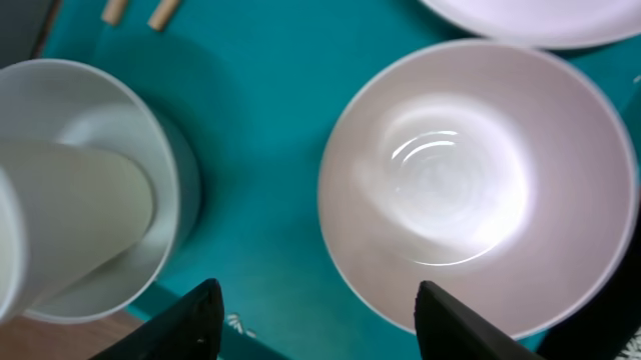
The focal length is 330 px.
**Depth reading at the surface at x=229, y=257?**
189 millimetres.

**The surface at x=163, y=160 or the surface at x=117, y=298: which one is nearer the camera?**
The surface at x=117, y=298.

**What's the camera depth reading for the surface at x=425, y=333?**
87 millimetres.

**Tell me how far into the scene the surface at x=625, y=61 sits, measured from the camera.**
160 millimetres.

